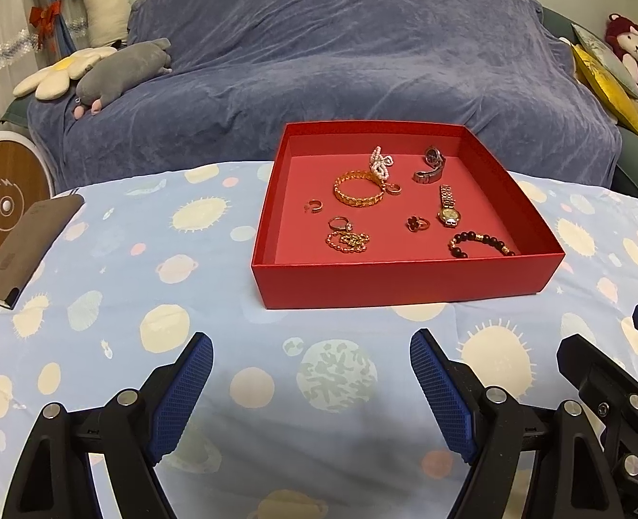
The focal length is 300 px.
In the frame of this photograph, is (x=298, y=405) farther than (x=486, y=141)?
No

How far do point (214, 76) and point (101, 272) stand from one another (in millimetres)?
809

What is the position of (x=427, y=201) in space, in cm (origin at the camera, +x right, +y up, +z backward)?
(11.7, 6.2, -30.1)

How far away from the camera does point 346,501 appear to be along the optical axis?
0.414 feet

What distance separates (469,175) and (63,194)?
659mm

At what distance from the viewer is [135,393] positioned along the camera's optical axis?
6.5cm

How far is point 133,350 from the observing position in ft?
0.63

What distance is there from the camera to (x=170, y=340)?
0.20 metres

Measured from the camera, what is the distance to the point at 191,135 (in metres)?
0.73

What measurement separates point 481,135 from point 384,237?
663 mm

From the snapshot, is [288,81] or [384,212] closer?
[384,212]

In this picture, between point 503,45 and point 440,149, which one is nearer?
point 440,149

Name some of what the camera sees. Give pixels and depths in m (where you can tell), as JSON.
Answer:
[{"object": "grey flat case", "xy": [31, 250]}, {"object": "dark bead bracelet", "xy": [478, 242]}, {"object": "gold bangle", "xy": [358, 188]}, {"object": "blue cover", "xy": [335, 66], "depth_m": 0.733}, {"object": "shallow red tray", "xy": [402, 283], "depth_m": 0.197}, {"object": "gold watch", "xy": [447, 211], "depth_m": 0.279}]

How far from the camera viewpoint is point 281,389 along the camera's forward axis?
17.7cm

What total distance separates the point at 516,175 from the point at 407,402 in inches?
14.09

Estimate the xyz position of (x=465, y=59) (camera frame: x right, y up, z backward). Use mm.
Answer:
(542, 730, -810)

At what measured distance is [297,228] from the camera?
0.28 meters

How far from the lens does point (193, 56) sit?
37.41 inches
